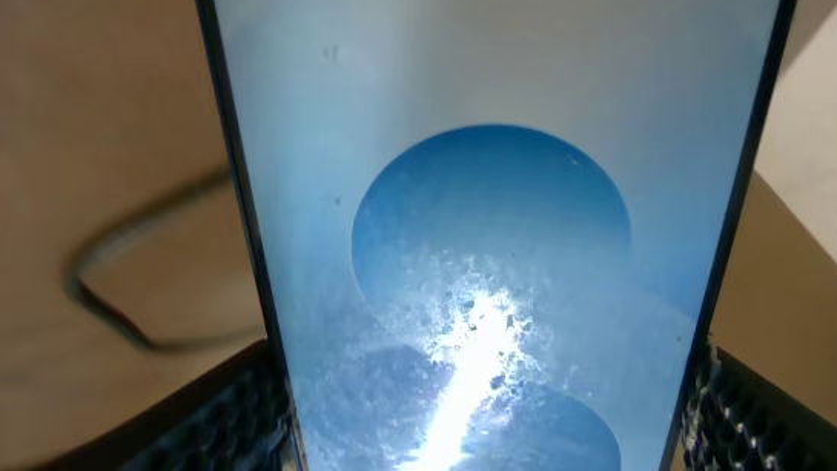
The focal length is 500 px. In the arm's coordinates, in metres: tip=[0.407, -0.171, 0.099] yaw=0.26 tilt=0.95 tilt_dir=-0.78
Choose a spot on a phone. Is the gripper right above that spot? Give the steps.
Phone: at (495, 77)
Spot straight below the gripper: (488, 371)
Offset right in the image ~ 0.022 m
Offset up in the image ~ 0.042 m
Image right, in the arm's axes = (cos(yaw), sin(yaw)) = (cos(0.26), sin(0.26)) = (0.966, 0.257)
Image up, in the arm's axes = (-sin(yaw), cos(yaw)) = (-0.257, 0.966)
Move = offset right * image right + offset up * image up = 0.022 * (0.966, 0.257) + 0.042 * (-0.257, 0.966) = (0.010, 0.046) m
New position = tip + move = (0.407, -0.171) + (0.010, 0.046) = (0.417, -0.125) m
Distance to move = sqrt(0.010**2 + 0.046**2) = 0.047 m
Lined up (within 0.02 m)? 0.047 >= 0.02, so no
